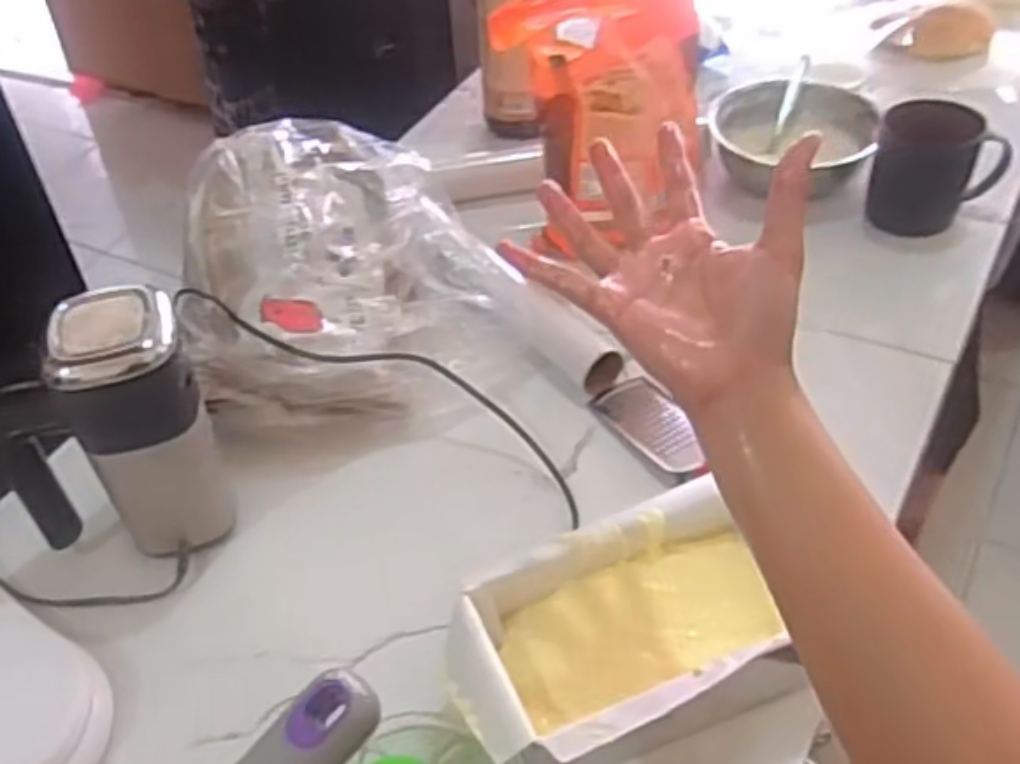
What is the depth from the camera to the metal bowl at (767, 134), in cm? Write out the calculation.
Edges: (709, 136), (878, 136)
Actual size parallel to the image plane ≈ 17.1 cm
Size in the image = 878 - 709 = 169 px
Focal length ≈ 1000 px
Depth = focal length · actual size / size in the image = 1000 · 17.1 / 169 = 101.2 cm
